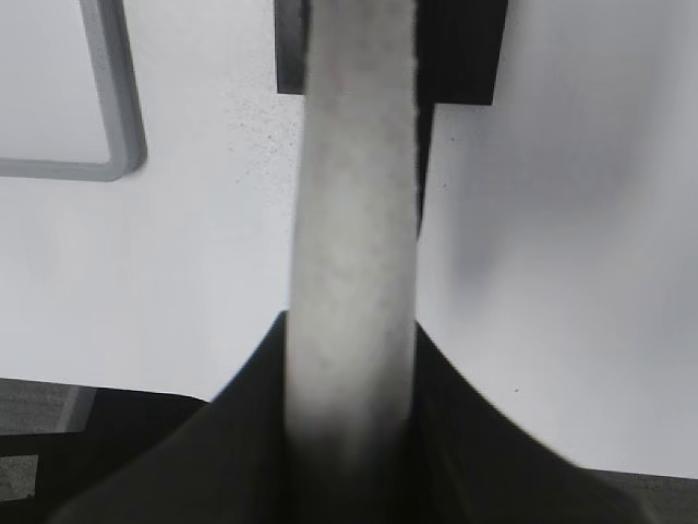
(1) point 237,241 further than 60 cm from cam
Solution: No.
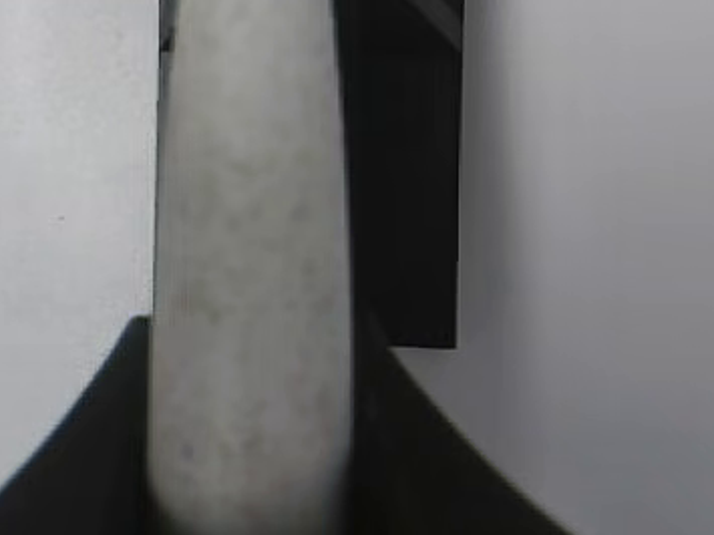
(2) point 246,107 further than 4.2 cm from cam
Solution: Yes.
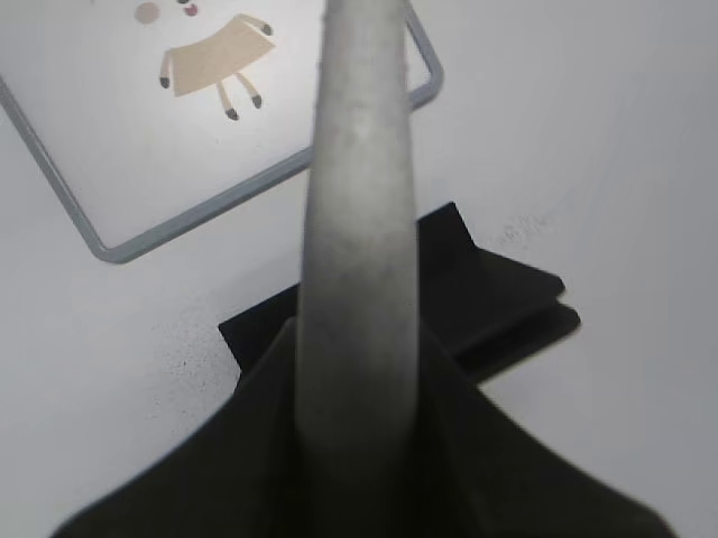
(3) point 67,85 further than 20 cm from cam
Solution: Yes.
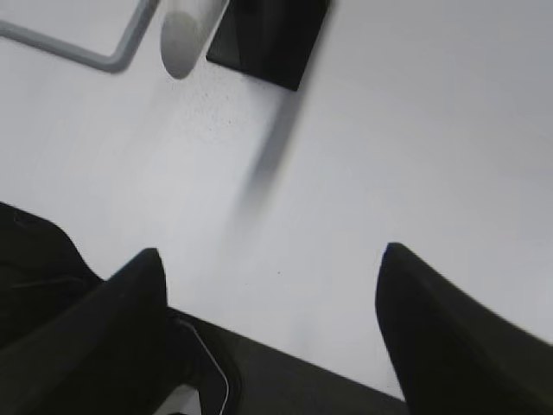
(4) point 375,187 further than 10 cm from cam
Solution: Yes.
